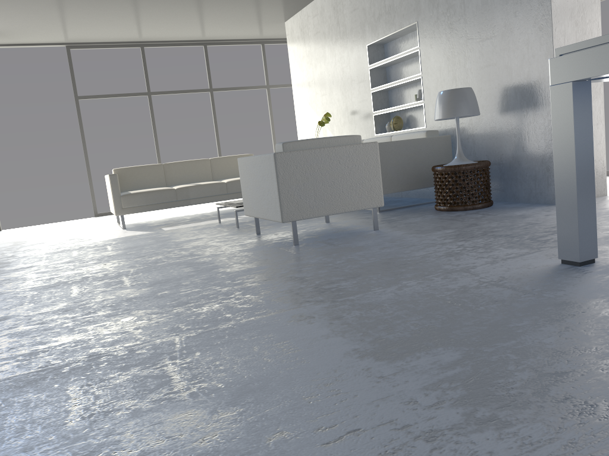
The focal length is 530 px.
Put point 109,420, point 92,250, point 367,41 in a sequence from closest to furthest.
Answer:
point 109,420
point 92,250
point 367,41

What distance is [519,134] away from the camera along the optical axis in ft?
13.2

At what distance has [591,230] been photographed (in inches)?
82.0

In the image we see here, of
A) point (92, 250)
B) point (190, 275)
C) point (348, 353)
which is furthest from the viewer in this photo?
point (92, 250)

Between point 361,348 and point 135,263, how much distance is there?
88.4 inches

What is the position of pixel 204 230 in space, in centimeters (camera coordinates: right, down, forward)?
(-88, 2, 466)

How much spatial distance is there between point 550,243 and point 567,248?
48cm

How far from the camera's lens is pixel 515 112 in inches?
159

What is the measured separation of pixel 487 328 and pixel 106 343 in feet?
4.07

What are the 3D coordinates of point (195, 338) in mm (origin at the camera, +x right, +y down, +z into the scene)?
(-362, 366, 1749)

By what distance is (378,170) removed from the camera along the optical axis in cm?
352

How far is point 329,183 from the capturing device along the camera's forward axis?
11.1 feet

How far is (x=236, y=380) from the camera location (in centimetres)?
137

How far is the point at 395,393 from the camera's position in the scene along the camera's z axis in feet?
3.93

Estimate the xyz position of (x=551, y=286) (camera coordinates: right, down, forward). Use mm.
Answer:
(876, 208, 1869)

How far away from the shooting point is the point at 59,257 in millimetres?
4029

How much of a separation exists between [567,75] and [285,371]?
1.54 meters

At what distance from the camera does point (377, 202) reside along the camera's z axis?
3.54 m

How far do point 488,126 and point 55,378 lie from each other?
3.79 m

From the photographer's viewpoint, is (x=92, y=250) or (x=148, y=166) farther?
(x=148, y=166)

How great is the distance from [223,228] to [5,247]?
7.50 feet

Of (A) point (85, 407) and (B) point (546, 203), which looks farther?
(B) point (546, 203)
